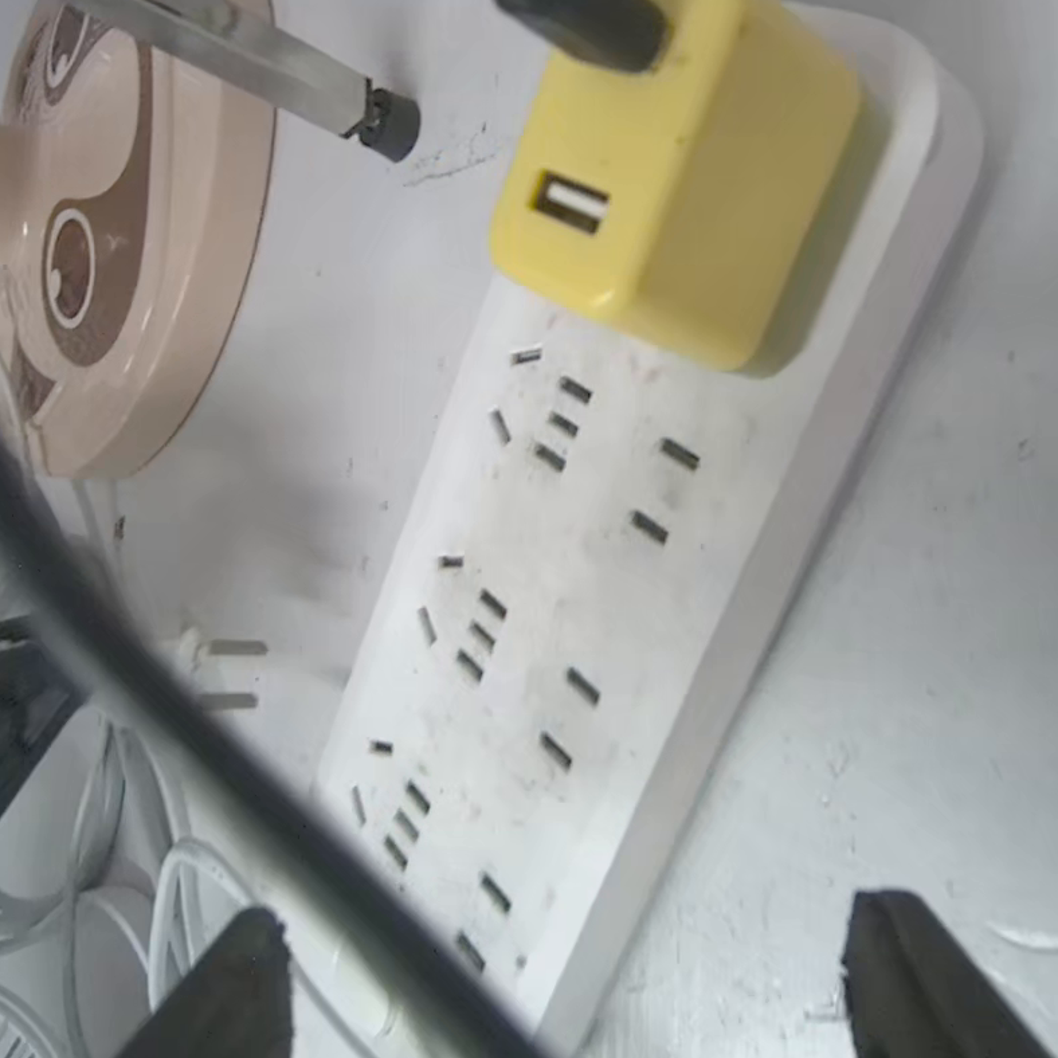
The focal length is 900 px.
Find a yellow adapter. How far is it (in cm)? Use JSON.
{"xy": [657, 206], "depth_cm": 10.0}
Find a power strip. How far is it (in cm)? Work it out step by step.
Pixel: (620, 508)
Edges: (443, 414), (799, 575)
Size in pixels = √((799 − 443)² + (575 − 414)²) = 391 px
Real size ≈ 7.1 cm
Depth = focal length × real size / size in pixels = 900 × 7.1 / 391 = 16.3 cm
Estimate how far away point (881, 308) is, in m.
0.130
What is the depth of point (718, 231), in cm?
10.6
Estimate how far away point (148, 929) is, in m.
0.267
